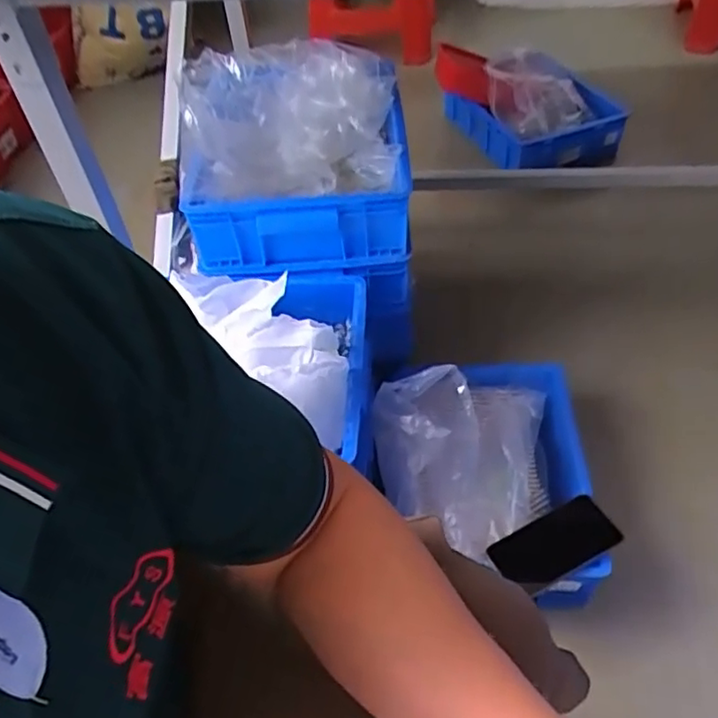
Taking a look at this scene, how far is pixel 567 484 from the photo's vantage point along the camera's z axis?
933 mm

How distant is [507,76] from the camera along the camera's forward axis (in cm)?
140.2

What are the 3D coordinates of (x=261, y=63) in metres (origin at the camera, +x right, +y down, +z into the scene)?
(-0.147, -0.445, 0.935)

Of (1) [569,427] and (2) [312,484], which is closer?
(2) [312,484]

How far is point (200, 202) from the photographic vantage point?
0.774 m

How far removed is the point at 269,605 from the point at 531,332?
3.476 ft

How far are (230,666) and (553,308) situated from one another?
105.6 cm

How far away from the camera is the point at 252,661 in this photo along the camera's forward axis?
1.464 ft

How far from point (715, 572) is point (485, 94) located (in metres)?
1.011

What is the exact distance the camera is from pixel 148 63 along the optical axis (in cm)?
161.0

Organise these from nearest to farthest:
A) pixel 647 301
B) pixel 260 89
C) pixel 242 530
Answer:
1. pixel 242 530
2. pixel 260 89
3. pixel 647 301

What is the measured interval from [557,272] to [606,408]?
38.2 cm

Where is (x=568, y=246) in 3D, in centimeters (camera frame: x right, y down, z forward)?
(44.7, -24.1, 132.9)

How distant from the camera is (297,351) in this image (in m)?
0.699

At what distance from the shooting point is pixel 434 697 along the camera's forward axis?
313mm

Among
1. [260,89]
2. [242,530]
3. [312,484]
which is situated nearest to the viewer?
[242,530]

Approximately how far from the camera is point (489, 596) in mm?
423

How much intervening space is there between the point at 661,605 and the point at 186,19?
1.110 m

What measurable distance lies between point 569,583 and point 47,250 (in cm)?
77.1

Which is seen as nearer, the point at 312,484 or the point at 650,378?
the point at 312,484

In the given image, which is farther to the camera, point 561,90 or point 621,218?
point 561,90

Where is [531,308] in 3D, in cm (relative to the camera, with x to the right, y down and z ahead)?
(37.1, -10.9, 133.4)

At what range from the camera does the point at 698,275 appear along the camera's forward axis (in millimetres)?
1702
